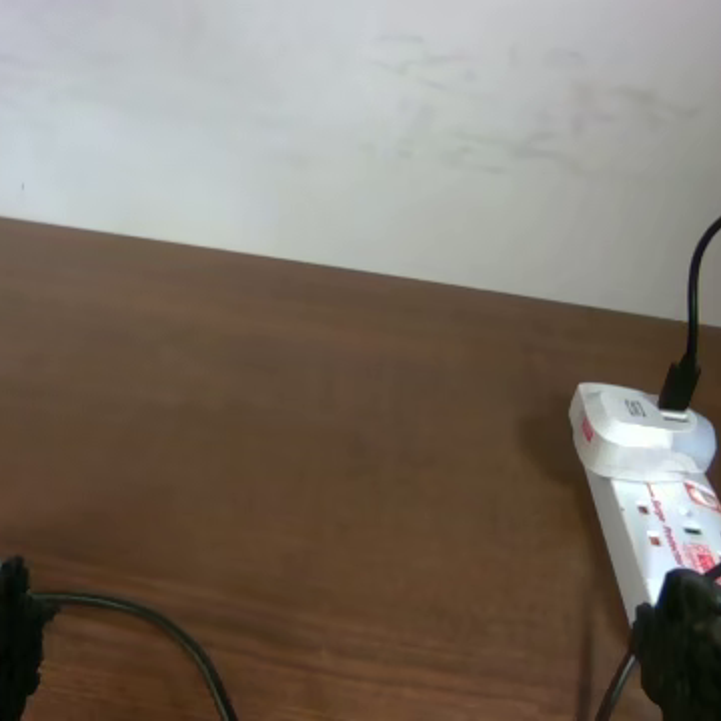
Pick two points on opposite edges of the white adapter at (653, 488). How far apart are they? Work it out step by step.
Physical size ≈ 6.5 cm
Endpoints: (596, 506), (703, 473)
Size in the image = √((703 - 596)² + (506 - 473)²) = 112 px
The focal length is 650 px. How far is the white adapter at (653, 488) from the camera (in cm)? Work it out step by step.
Distance from the camera = focal length · physical size / size in the image = 650 · 6.5 / 112 = 37.7 cm
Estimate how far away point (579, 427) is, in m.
0.386
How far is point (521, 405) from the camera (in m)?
0.459
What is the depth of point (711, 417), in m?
0.479
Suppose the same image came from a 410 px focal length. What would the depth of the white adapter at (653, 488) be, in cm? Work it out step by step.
Distance from the camera = focal length · physical size / size in the image = 410 · 6.5 / 112 = 23.8 cm
